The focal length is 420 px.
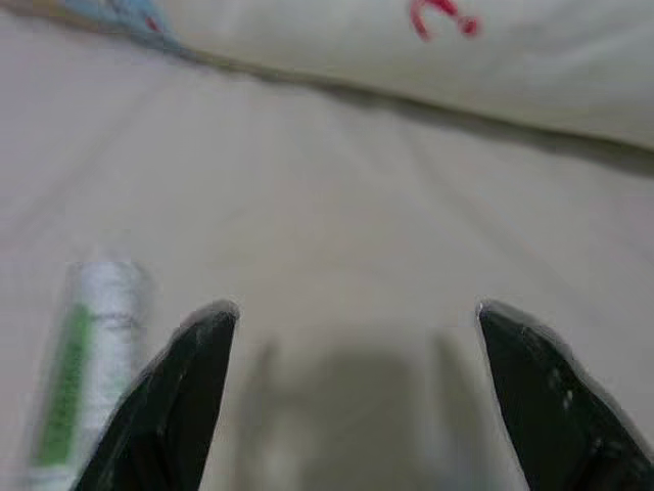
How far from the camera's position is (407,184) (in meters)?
0.234

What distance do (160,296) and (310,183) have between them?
0.104 m

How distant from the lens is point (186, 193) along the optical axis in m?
0.261

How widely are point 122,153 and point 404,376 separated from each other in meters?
0.245

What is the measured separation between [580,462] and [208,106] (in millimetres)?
301

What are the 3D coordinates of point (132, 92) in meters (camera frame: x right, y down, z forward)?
(-0.158, -0.119, 0.328)

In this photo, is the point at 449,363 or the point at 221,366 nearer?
the point at 221,366

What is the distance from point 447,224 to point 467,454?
0.352 feet

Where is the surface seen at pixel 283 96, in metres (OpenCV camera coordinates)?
(-0.034, -0.103, 0.292)

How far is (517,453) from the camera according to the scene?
89mm

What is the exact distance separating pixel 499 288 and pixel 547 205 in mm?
55

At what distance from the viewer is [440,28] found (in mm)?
215

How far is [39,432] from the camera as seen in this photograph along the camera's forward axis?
0.193 m

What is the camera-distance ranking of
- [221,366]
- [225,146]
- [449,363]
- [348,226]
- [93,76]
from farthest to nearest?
[93,76]
[225,146]
[348,226]
[449,363]
[221,366]

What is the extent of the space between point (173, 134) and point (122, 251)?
96 mm

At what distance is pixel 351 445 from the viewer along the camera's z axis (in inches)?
6.65

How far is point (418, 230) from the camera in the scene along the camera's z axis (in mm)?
217

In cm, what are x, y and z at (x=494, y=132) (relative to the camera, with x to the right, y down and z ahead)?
(9.5, -6.4, 24.2)

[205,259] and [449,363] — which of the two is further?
[205,259]

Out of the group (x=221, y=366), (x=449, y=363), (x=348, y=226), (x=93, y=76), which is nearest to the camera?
(x=221, y=366)

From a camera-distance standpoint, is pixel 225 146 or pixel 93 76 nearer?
pixel 225 146

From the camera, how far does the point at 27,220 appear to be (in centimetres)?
27.5

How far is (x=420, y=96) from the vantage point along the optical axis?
0.258 meters
